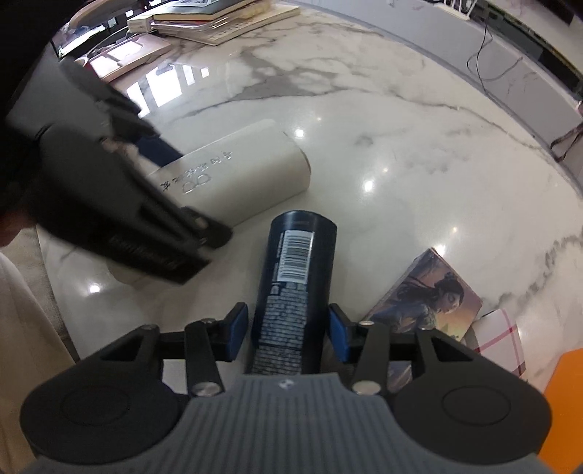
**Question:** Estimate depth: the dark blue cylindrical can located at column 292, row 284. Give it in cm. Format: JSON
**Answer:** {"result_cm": 12.8}

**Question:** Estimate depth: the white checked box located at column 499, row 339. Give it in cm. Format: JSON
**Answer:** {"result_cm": 13.6}

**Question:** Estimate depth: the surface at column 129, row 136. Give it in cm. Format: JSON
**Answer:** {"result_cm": 14.1}

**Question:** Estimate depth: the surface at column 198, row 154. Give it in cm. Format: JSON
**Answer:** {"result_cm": 18.0}

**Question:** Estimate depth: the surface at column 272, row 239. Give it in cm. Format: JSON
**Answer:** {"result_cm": 14.4}

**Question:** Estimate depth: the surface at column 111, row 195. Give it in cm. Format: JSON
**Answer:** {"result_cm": 7.6}

